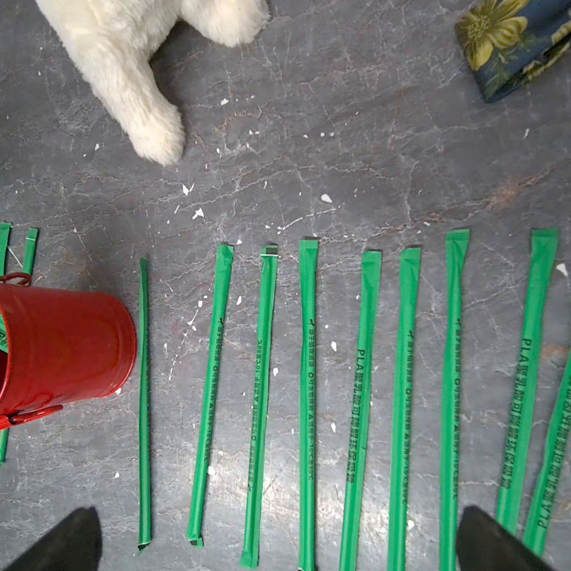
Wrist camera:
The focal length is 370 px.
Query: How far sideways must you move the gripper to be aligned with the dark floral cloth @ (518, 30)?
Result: Right 14.0 centimeters.
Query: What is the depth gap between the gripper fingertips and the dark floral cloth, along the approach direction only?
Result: 21.1 centimeters.
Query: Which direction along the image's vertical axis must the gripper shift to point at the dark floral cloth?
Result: Up.
